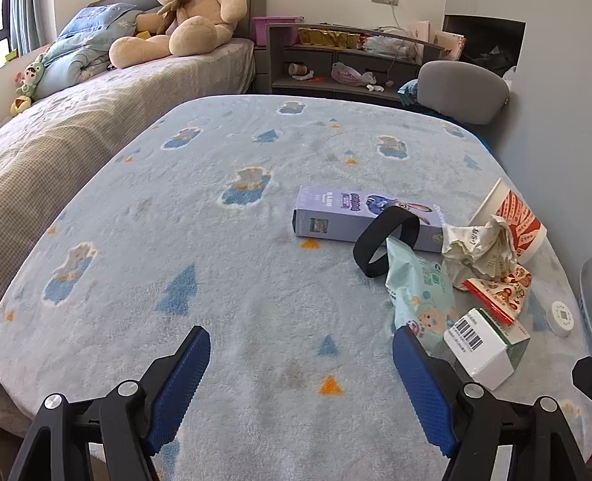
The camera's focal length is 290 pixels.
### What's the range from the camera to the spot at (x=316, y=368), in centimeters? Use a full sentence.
The spot at (x=316, y=368) appears at a camera distance of 17.9 cm.

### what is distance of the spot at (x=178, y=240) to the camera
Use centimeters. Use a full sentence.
Measured from the camera, the spot at (x=178, y=240) is 26.4 cm away.

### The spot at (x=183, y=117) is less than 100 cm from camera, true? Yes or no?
yes

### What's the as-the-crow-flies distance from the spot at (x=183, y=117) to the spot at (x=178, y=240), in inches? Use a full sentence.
The spot at (x=183, y=117) and the spot at (x=178, y=240) are 14.9 in apart.

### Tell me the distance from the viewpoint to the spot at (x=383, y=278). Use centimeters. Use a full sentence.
In camera coordinates, the spot at (x=383, y=278) has a depth of 23.6 cm.

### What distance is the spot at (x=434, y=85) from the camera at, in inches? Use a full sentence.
In this image, the depth of the spot at (x=434, y=85) is roughly 31.0 in.

